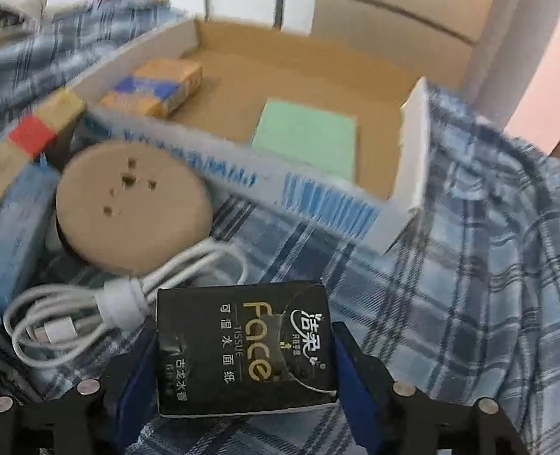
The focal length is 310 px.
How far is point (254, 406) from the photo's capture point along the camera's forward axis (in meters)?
0.09

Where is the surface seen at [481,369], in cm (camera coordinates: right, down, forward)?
(11.5, 7.5, 13.3)

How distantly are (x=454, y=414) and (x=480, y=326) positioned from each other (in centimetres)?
11.8

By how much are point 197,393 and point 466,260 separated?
0.18m

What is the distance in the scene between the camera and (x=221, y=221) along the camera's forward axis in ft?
0.56

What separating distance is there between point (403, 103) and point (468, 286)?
18.1 cm

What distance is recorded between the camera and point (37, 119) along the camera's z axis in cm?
13.3

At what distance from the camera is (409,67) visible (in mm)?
848

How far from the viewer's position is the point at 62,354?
0.11m

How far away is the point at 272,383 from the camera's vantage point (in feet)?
0.31

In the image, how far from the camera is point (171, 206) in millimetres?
145

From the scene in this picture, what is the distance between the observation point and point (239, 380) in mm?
94

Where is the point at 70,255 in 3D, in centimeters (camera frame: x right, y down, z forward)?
(-11.1, 1.4, 13.8)

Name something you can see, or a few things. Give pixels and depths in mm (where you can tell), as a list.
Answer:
- plaid cloth (472, 232): 194 mm
- open cardboard box (412, 151)
- black tissue pack (244, 354): 98 mm

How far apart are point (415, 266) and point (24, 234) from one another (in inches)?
8.14

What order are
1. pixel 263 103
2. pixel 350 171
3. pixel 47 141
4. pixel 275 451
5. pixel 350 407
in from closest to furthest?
pixel 350 407 → pixel 275 451 → pixel 47 141 → pixel 350 171 → pixel 263 103

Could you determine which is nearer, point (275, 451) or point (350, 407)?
point (350, 407)

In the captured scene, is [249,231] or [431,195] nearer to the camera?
[249,231]
